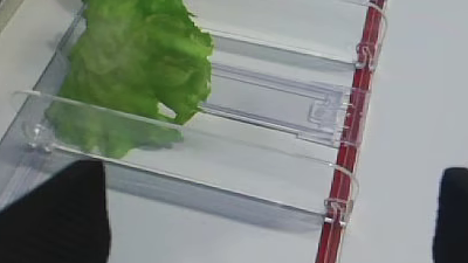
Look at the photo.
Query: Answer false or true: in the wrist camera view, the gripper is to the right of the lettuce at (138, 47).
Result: True.
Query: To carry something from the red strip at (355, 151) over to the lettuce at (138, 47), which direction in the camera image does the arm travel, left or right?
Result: Left.
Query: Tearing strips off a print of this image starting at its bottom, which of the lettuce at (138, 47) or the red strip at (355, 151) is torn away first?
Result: The red strip.
